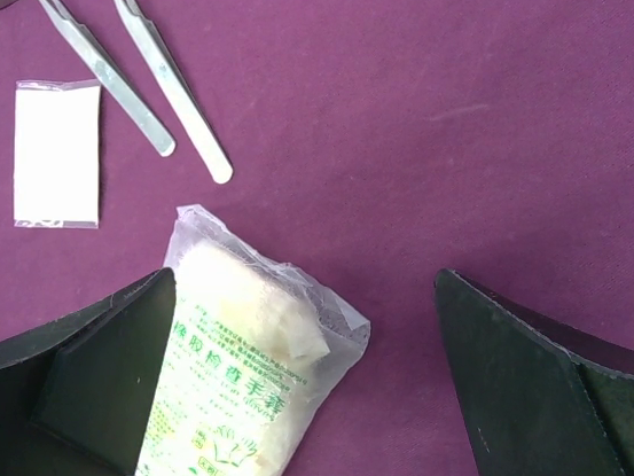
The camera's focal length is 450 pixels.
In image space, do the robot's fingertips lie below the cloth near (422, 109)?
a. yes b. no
a.
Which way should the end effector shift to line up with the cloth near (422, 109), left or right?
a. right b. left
a.
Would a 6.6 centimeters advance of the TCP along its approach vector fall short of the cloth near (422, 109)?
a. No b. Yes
a.
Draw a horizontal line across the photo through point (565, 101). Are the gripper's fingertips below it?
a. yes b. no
a.
